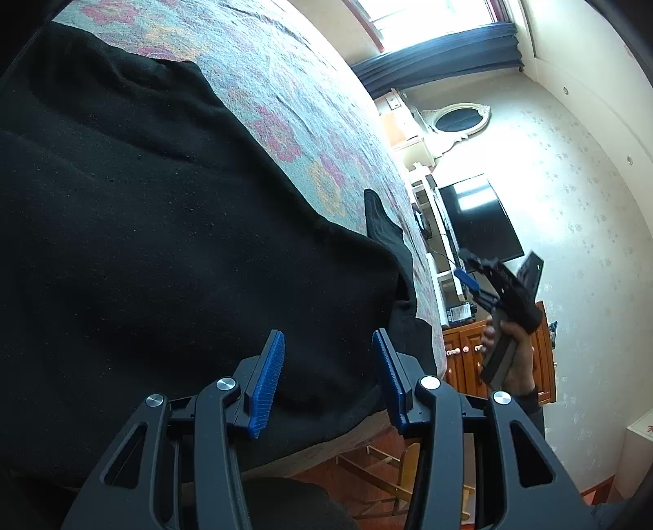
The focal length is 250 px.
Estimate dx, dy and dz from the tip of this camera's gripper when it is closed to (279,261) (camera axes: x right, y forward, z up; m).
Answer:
(-0.029, 0.022, 0.043)

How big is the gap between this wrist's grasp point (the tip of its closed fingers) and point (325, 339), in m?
0.043

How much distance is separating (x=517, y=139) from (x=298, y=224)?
2.696 meters

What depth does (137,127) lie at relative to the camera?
77 millimetres

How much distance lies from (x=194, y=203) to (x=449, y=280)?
1.673 metres

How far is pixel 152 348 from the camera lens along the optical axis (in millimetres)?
72

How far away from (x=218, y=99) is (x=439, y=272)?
5.474 ft

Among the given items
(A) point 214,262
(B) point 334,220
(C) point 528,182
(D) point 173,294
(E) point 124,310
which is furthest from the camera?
(C) point 528,182

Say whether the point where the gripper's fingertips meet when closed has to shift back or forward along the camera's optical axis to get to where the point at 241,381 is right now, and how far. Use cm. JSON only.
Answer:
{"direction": "back", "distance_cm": 5.1}

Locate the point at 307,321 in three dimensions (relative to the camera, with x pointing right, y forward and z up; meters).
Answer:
(-0.014, 0.161, -0.031)

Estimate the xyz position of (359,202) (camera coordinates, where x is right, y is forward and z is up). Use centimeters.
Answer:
(4.7, 35.9, 10.7)

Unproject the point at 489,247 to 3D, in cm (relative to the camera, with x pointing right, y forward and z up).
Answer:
(109.3, 142.7, 18.4)

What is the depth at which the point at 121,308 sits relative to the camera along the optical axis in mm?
64

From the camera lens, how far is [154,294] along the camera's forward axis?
78 mm

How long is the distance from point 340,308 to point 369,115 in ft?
3.109

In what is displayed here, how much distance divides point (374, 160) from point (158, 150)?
0.561m

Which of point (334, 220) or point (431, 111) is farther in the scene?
point (431, 111)

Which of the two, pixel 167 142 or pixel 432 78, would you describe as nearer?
pixel 167 142

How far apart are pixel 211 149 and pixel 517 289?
35.8 centimetres

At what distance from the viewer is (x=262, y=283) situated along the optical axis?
0.136 metres

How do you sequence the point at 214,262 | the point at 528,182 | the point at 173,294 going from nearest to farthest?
the point at 173,294, the point at 214,262, the point at 528,182

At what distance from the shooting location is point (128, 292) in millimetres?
67

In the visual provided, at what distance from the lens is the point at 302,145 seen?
0.835 feet

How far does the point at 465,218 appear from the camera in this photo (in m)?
1.618

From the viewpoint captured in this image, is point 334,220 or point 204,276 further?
point 334,220

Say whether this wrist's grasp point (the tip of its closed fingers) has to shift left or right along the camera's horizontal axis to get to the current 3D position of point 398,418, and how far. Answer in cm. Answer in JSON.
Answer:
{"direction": "right", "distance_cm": 2.3}

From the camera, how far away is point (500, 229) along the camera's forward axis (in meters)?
1.406
